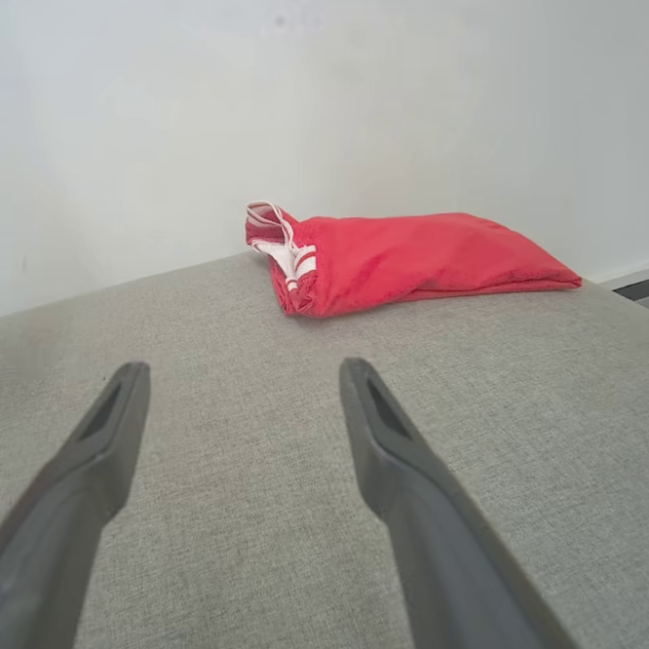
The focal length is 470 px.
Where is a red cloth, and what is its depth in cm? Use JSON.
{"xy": [350, 263], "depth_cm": 32.9}
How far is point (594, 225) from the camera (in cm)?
74.8
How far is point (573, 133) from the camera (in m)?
0.672
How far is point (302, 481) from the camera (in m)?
0.218
